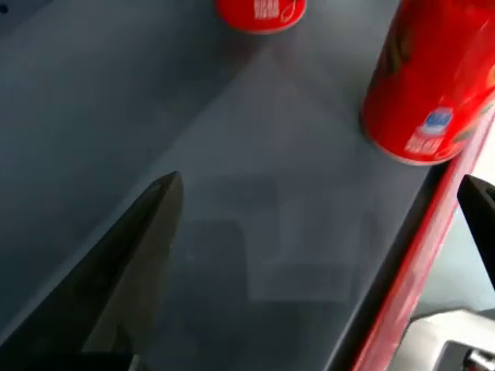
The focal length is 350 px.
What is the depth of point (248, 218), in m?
0.18
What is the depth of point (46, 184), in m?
0.19
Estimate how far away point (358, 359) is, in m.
0.16
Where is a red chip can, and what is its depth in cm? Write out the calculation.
Location: (259, 16)
Endpoints: (220, 16), (300, 16)
Size in pixels = 300 - 220 = 80 px
Actual size ≈ 5.5 cm
Depth = focal length × actual size / size in pixels = 350 × 5.5 / 80 = 24.1 cm
